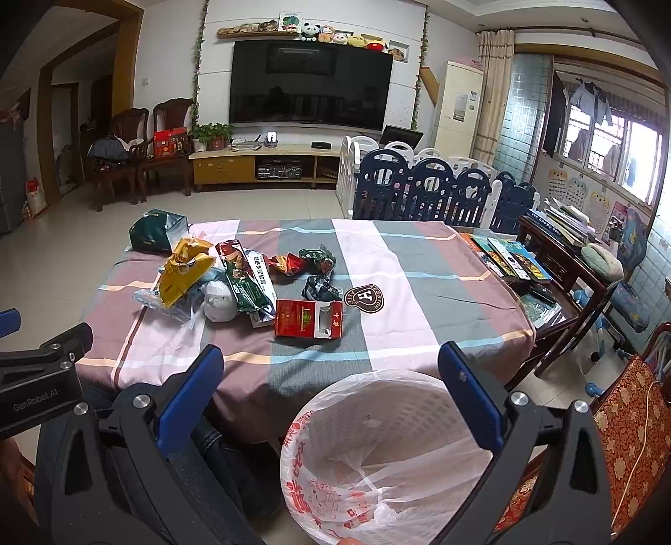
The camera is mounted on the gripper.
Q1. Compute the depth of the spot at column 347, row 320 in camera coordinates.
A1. 44.2 cm.

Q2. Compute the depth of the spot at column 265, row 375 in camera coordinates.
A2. 33.2 cm.

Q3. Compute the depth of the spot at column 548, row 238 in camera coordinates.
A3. 78.2 cm.

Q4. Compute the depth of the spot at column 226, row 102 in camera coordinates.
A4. 211.5 cm.

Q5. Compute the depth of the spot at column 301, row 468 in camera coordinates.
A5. 24.9 cm.

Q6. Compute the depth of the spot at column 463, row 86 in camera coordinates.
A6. 194.7 cm.

